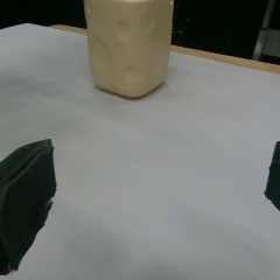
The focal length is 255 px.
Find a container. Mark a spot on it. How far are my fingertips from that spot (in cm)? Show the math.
Where the fingertips would meet: at (154, 154), depth ≈ 11.2 cm
Container: at (129, 48), depth ≈ 26.9 cm
Forward = object depth - fingertip depth = 26.9 - 11.2 = 15.7 cm
Right of the fingertips ≈ -1.4 cm
Down from the fingertips ≈ -10.3 cm
Straight-line distance = √(forward² + right² + down²) = √(15.7² + (-1.4)² + (-10.3)²) = 18.8 cm
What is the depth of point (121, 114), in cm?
28.6
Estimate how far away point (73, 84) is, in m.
0.35
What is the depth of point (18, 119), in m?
0.28
